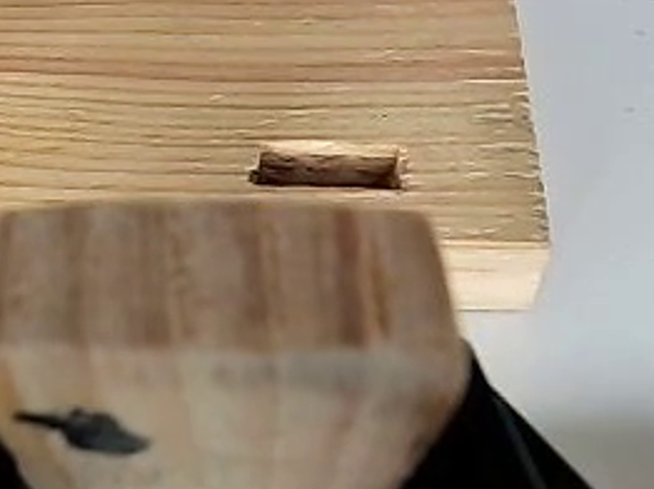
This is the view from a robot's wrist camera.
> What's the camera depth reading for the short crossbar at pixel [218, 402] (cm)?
5.6cm
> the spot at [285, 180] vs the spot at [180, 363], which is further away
the spot at [285, 180]
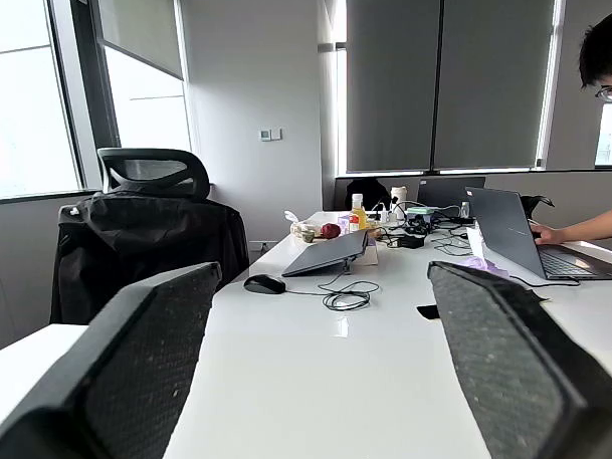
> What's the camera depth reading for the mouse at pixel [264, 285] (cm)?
71.5cm
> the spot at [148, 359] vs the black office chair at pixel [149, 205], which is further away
the black office chair at pixel [149, 205]
